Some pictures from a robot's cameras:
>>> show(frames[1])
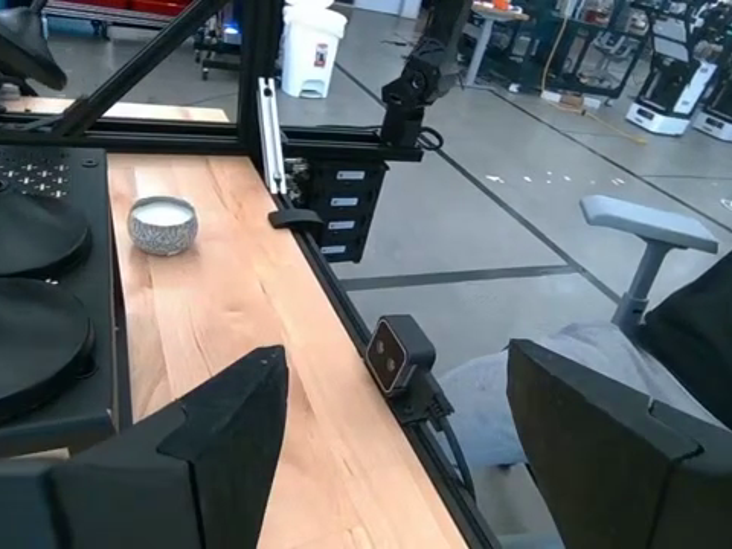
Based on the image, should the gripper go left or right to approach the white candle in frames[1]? left
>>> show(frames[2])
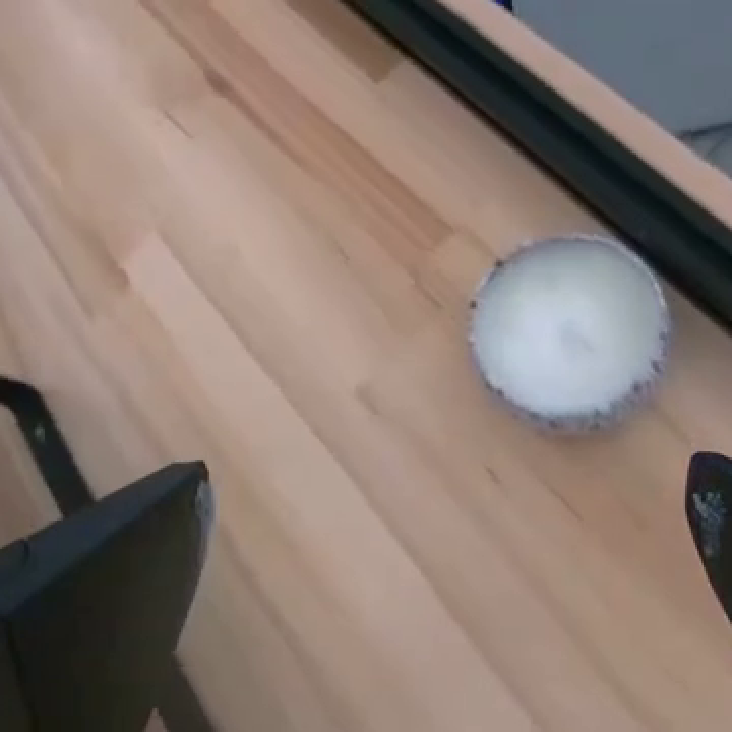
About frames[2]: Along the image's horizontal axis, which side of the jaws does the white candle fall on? right
